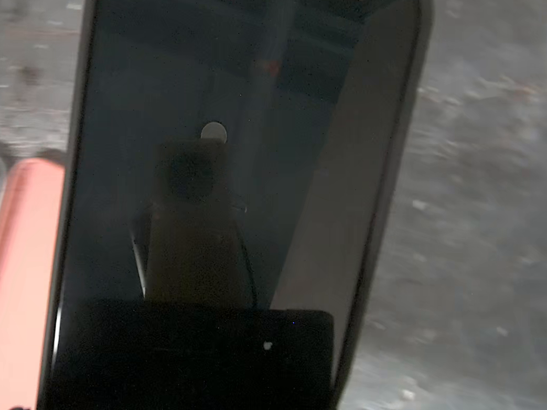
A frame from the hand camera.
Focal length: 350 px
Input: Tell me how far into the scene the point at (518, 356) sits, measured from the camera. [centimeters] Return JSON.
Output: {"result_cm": 16.8}
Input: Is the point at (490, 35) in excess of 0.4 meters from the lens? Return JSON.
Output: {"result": false}
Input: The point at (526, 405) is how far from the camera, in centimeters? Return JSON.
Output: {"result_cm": 16.8}
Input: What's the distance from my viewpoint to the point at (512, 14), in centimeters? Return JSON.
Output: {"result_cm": 17.2}
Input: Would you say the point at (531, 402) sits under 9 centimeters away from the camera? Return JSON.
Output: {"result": false}
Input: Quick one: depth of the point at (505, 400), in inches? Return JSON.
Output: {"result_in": 6.6}
